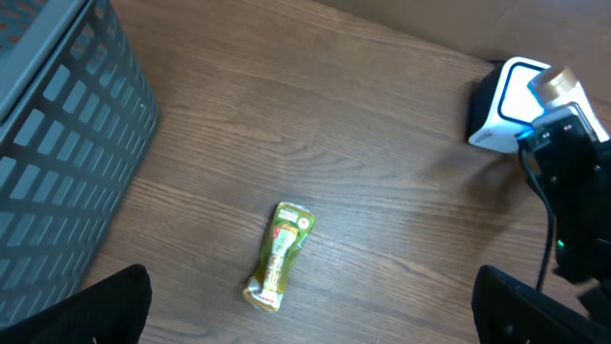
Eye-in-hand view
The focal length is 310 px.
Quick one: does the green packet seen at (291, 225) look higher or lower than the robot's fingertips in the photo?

The green packet seen at (291, 225) is higher in the photo.

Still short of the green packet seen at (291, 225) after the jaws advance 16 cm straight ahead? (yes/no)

Yes

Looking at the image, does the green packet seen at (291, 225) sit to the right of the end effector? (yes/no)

No

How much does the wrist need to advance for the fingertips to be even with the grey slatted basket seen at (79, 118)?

Around 179 mm forward.

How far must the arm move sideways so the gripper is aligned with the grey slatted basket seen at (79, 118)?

189 mm left to line up with the grey slatted basket seen at (79, 118).

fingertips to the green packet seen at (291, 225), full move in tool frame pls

The fingertips will meet the green packet seen at (291, 225) after a gripper-frame move of 19 mm left, 163 mm down and 258 mm forward.

